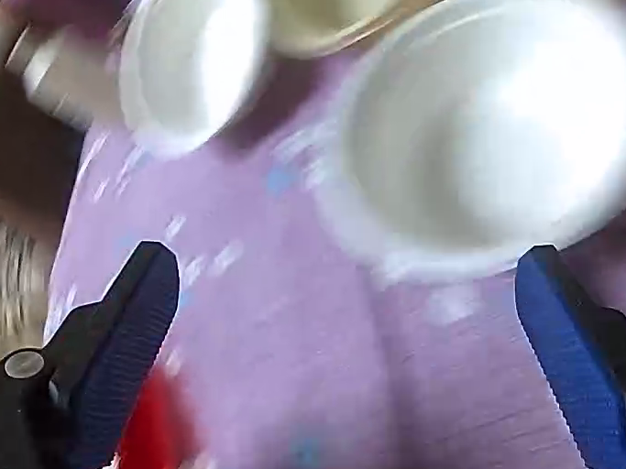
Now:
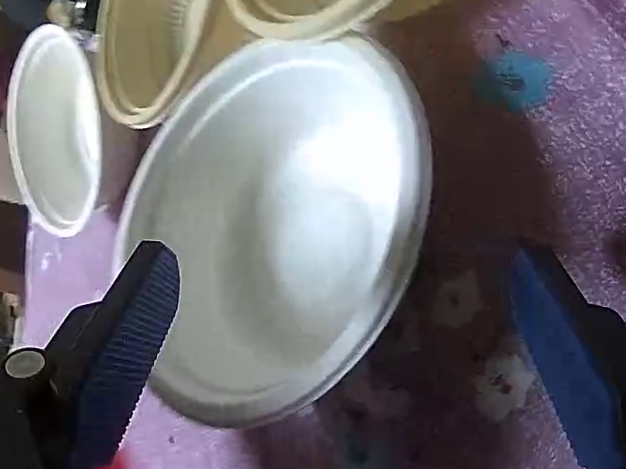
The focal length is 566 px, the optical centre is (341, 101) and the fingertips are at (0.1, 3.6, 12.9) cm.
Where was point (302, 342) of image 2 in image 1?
[478, 237]
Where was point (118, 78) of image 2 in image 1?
[291, 6]
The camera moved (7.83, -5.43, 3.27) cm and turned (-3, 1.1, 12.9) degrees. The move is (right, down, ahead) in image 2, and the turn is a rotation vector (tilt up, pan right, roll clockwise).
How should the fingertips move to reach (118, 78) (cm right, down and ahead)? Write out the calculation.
Same point in image 1: (291, 6)
Lens distortion: too large to triangulate
Depth ~ 32.4 cm
Right of the camera ~ -13.5 cm
Down from the camera ~ -1.4 cm
Offset = (right, down, depth) - fingertips = (-13.5, -1.4, 32.4) - (0.1, 3.6, 12.9) = (-13.6, -5.0, 19.5) cm
Would the fingertips close on that exact spot? no
